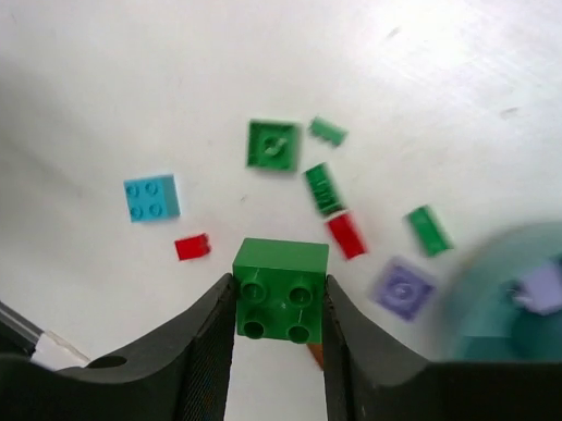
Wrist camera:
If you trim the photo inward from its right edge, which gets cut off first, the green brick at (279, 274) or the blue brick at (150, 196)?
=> the green brick
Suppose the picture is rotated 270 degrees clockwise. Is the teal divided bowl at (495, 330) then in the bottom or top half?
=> top
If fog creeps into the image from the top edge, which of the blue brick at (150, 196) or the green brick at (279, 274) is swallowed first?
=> the blue brick
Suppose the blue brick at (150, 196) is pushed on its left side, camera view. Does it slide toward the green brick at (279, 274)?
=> yes
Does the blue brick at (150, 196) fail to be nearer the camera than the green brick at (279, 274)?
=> yes
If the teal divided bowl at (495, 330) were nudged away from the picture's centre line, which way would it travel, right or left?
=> right
